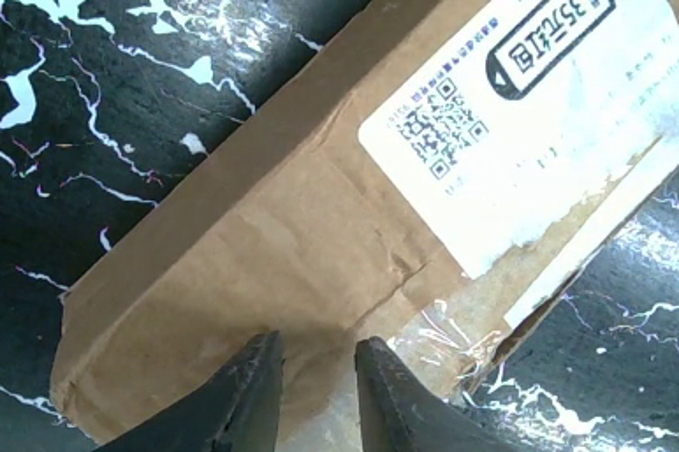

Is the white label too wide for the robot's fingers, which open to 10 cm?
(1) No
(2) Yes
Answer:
1
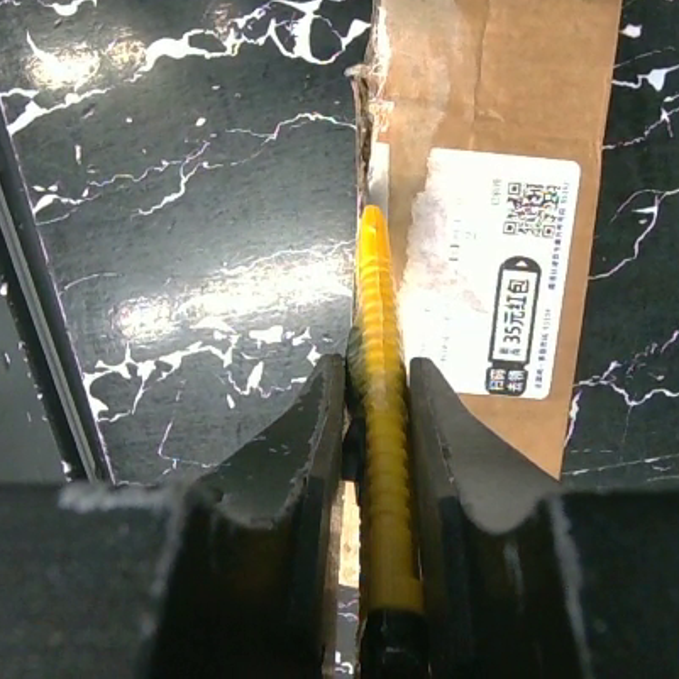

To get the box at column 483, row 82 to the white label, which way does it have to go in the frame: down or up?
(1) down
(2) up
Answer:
1
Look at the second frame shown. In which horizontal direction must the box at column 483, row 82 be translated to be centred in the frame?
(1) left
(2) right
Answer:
1
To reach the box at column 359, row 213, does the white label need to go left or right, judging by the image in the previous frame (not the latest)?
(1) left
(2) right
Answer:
1
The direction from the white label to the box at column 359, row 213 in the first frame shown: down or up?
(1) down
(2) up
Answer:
1
